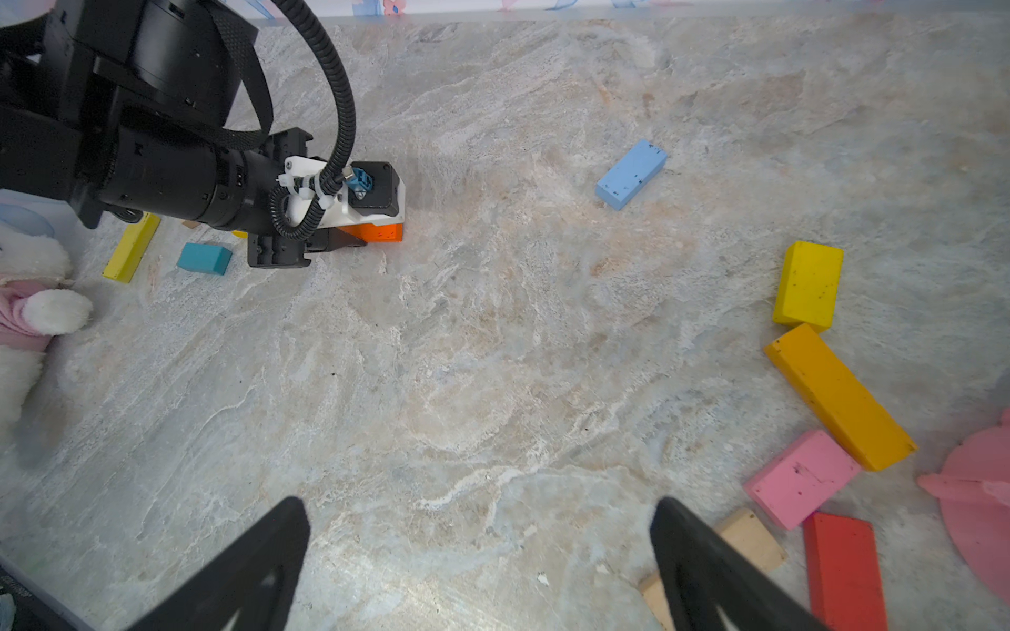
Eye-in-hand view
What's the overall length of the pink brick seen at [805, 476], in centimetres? approx. 6.4 centimetres
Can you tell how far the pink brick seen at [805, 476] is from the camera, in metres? approx. 0.234 metres
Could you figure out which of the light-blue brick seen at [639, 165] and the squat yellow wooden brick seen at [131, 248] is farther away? the squat yellow wooden brick
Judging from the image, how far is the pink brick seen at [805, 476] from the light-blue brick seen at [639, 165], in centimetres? approx. 25.7 centimetres
